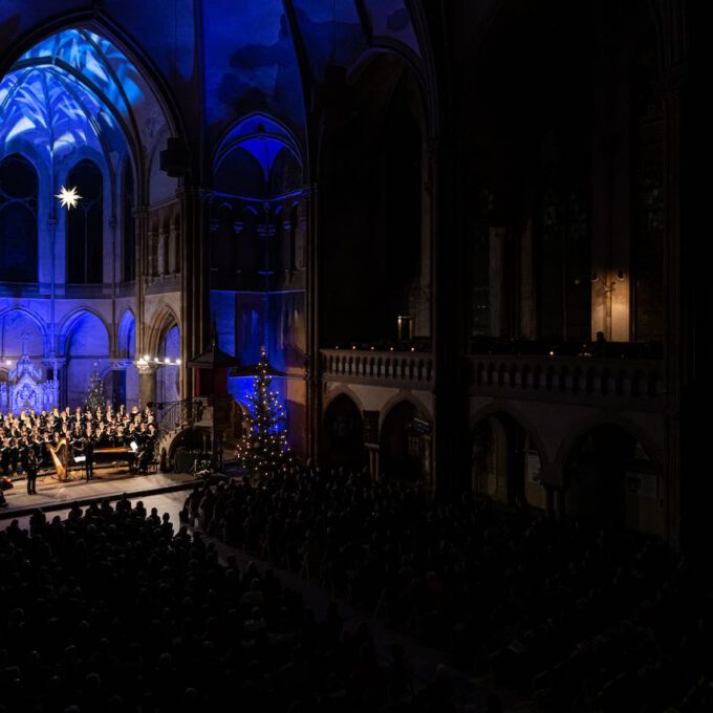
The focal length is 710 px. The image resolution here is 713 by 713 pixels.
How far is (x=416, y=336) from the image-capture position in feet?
87.6

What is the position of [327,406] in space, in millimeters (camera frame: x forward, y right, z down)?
(26078, -1054, 1820)

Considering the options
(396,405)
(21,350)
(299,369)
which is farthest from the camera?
(21,350)

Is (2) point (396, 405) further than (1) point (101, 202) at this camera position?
No

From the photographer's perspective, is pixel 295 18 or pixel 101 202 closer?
pixel 295 18

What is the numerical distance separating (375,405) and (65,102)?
2224 centimetres

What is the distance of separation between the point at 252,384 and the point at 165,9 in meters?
14.5

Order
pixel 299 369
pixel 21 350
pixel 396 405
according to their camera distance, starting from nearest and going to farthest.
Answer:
pixel 396 405
pixel 299 369
pixel 21 350

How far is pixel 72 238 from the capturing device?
3594 centimetres

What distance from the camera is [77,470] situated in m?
25.1

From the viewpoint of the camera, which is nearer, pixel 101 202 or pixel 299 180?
pixel 299 180

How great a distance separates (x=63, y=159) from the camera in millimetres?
35500

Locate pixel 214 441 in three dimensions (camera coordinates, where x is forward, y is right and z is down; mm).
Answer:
(25266, -5031, 3026)

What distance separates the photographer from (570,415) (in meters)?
17.6

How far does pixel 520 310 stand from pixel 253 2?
14.5 m

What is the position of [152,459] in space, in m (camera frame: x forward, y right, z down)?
(26.09, -7.46, 3.78)

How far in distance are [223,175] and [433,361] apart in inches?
547

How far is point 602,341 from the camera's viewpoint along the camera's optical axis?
17250 mm

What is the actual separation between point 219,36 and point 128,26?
3.38 metres

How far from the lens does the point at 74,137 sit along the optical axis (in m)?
35.0

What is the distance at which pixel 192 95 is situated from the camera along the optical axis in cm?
2756

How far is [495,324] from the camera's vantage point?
82.9 feet

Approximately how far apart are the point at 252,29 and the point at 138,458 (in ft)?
52.5
